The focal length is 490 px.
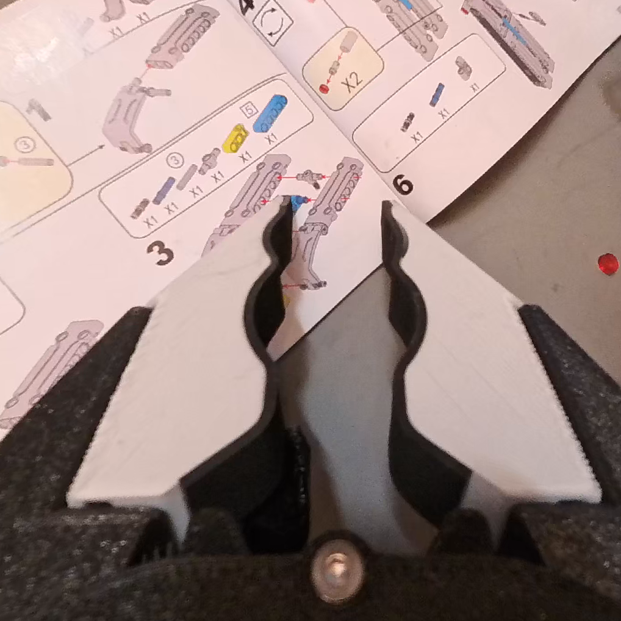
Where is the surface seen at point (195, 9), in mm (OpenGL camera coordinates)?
(-36, 99, -152)

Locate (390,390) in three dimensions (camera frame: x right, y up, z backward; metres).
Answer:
(0.026, -0.023, -0.157)

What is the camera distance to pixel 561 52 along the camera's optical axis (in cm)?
19.4

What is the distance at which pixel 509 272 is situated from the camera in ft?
0.578

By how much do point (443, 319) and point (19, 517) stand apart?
0.225ft

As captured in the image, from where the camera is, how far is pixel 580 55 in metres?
0.199

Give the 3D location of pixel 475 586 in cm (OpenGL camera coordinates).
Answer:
(1.7, -2.8, -5.3)

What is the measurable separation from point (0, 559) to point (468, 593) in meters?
0.052

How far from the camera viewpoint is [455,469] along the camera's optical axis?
68 mm

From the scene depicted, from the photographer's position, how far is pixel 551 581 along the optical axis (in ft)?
0.174

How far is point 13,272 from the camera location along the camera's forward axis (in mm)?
127

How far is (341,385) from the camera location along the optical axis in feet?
0.502

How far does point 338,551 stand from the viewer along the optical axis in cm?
6.0

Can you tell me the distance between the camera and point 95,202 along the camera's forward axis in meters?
0.137

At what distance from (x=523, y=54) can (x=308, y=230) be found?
0.399ft
